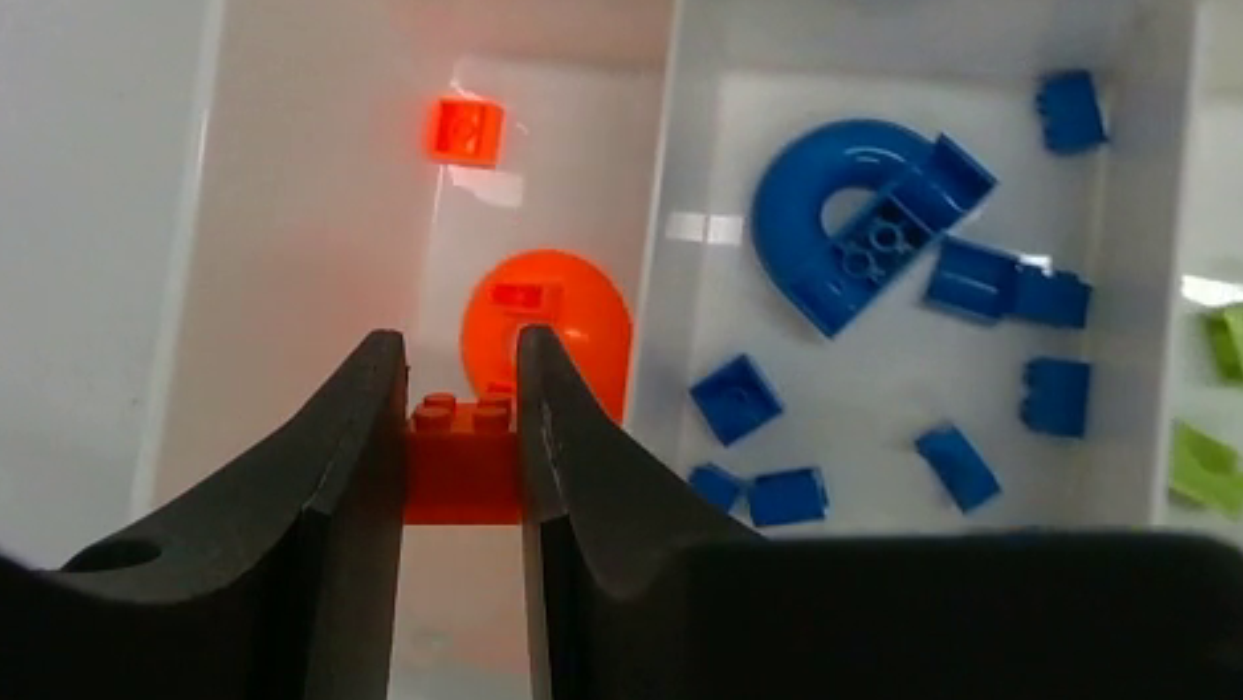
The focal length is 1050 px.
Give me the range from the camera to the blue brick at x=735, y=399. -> 0.24 metres
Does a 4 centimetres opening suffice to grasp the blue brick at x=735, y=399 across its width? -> Yes
